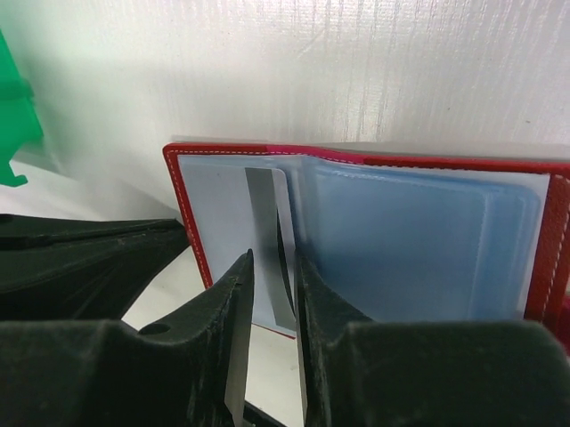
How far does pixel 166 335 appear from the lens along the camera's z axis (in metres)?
0.068

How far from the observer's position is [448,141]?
10.1 centimetres

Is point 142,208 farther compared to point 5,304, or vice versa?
point 142,208

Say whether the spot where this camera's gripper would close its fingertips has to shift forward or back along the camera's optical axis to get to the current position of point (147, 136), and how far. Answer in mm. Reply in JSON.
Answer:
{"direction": "forward", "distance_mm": 26}

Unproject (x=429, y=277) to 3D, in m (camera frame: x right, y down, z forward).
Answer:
(0.049, 0.021, 0.120)

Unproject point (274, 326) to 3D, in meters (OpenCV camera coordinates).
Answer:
(-0.007, 0.057, 0.181)

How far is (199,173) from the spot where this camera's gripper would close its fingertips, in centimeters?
5.2

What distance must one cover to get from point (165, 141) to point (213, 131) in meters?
0.034

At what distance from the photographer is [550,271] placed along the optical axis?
0.326 feet

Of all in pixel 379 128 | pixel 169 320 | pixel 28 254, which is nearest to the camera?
pixel 169 320

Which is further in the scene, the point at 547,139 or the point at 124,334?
the point at 547,139

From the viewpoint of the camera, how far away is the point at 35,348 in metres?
0.033

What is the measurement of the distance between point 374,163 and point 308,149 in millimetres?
25

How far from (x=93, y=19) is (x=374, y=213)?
0.154 metres

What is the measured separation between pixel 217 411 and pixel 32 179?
286mm

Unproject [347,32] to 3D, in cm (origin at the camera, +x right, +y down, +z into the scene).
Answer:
(1.8, -5.4, 10.3)

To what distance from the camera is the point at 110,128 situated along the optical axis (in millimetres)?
190

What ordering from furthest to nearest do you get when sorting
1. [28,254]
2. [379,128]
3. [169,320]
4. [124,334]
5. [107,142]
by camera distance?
[107,142]
[28,254]
[379,128]
[169,320]
[124,334]

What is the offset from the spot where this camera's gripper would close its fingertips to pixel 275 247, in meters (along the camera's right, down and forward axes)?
(0.001, -0.006, 0.002)

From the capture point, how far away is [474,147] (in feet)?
0.322

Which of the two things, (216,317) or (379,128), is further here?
(379,128)

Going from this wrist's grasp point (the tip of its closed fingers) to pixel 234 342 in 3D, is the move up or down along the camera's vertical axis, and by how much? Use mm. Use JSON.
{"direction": "down", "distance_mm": 18}

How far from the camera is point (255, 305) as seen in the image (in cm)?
18.0

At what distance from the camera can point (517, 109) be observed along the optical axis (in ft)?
0.292

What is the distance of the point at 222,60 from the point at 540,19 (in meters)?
0.098

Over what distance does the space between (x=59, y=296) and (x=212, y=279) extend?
0.071 meters

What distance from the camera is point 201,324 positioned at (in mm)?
77
